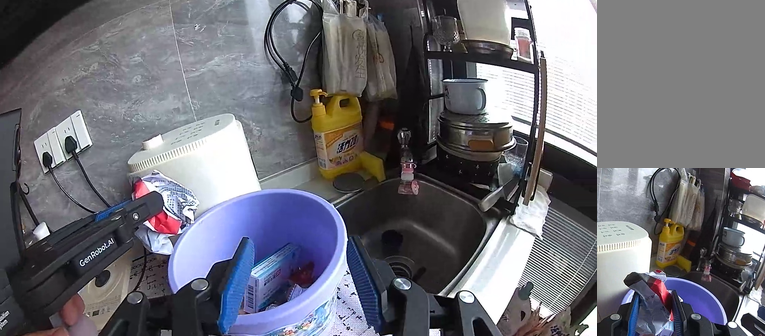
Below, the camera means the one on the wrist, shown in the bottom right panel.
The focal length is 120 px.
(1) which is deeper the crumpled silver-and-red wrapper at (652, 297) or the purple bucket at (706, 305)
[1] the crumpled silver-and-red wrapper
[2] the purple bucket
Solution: [2]
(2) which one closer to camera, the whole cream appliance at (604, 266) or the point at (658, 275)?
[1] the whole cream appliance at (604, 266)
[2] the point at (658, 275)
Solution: [2]
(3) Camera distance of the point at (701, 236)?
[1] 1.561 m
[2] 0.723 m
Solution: [2]
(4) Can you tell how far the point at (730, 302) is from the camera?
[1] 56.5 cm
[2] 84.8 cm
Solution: [1]
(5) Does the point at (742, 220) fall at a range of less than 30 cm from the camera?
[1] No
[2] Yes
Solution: [1]
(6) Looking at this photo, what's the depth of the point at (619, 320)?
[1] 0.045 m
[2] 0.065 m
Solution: [2]
